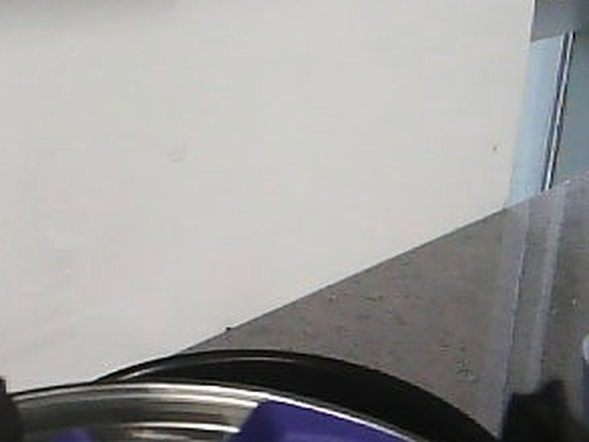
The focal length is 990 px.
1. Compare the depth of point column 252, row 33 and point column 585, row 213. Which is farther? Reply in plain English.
Point column 585, row 213, it's more distant.
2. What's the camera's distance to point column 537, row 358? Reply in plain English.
Point column 537, row 358 sits about 0.672 metres away.
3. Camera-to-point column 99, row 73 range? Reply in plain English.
Roughly 0.527 metres.
